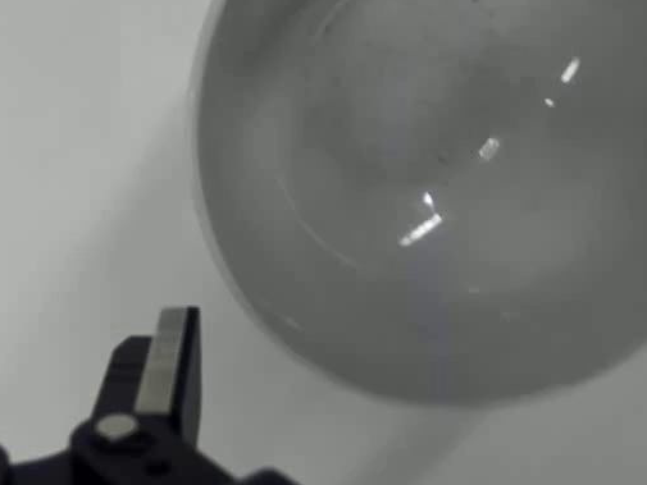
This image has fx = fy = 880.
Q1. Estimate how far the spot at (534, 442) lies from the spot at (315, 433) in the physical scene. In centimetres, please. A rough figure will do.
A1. That's roughly 9 centimeters.

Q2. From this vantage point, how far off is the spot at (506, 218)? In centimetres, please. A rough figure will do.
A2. Looks like 27 centimeters.

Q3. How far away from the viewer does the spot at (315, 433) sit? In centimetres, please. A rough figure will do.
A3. Looks like 32 centimeters.

